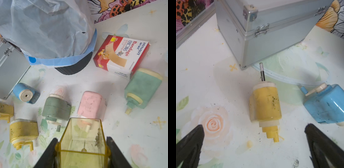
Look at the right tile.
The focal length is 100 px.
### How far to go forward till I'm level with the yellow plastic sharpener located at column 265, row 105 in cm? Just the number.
6.7

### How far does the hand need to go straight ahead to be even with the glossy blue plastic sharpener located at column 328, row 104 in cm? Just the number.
9.7

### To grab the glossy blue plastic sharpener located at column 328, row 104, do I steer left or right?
right

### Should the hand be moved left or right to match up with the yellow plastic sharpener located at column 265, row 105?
right

